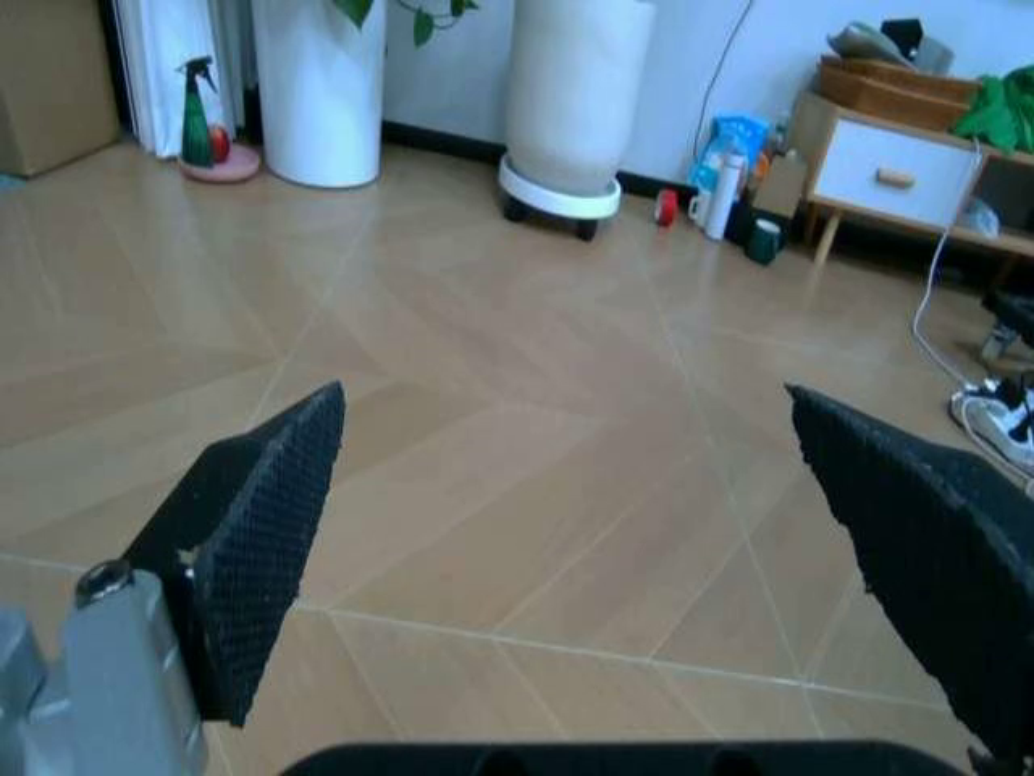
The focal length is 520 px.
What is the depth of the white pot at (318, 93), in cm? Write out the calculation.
Physical size ≈ 34.4 cm
Edges: (260, 93), (382, 93)
Size in the image = 382 - 260 = 122 px
Depth = focal length · physical size / size in the image = 520 · 34.4 / 122 = 146.6 cm
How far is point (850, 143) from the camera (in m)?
1.657
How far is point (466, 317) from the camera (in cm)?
118.8
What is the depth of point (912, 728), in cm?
67.0
